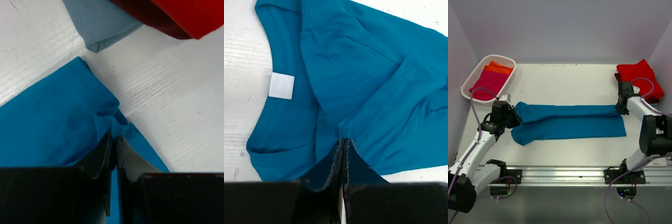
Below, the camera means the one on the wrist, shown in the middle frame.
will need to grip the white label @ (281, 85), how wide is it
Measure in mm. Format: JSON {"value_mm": 24}
